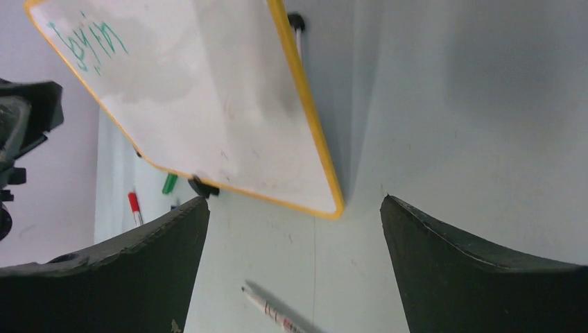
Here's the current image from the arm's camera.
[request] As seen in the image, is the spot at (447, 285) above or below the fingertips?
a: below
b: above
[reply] a
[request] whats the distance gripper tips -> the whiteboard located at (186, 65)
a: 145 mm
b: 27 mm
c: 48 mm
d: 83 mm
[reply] a
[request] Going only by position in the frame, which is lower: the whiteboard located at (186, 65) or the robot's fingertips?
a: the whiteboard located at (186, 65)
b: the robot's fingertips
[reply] b
